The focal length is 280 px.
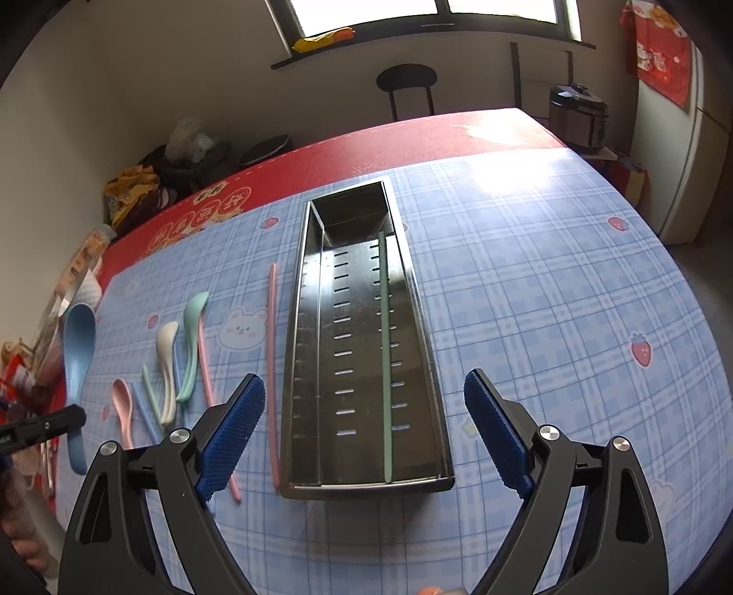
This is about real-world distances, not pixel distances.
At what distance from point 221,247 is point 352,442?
1.087 ft

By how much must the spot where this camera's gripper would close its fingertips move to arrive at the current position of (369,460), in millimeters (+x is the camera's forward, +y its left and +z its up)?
(39, -4, -67)

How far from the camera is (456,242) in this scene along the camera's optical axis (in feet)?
0.844

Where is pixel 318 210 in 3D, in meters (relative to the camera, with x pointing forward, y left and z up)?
(0.303, 0.048, 0.104)

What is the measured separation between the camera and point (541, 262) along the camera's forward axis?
0.714 feet

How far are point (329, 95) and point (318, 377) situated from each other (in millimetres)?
1198

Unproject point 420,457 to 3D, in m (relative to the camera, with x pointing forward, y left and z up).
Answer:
(0.161, -0.038, -0.099)

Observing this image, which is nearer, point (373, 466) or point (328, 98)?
point (373, 466)

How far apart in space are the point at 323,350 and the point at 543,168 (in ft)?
1.189

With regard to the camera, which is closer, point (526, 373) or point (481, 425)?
point (481, 425)

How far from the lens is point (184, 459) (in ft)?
0.199

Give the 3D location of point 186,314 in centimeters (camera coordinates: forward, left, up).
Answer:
(28.0, 20.0, -1.2)

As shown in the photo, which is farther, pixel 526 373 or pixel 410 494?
pixel 526 373

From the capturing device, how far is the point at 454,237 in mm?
262

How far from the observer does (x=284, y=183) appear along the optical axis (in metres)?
0.433

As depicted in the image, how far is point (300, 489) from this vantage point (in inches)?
5.15

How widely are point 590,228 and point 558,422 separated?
211 millimetres

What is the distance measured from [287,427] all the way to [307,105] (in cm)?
125.5

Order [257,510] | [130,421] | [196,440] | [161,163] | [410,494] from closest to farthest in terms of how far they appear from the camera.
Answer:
[196,440] → [410,494] → [257,510] → [130,421] → [161,163]

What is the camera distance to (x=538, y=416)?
0.152 m

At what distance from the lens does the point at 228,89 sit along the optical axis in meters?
0.867

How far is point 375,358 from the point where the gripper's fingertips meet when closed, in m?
0.083

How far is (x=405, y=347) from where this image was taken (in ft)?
0.688

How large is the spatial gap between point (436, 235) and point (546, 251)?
0.365ft

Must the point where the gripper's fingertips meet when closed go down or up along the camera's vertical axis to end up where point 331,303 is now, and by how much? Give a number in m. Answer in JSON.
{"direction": "up", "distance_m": 0.037}

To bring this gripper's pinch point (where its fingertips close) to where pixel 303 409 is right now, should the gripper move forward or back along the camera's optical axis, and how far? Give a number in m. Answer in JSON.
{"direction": "forward", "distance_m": 0.048}

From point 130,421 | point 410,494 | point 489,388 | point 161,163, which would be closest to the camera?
point 489,388
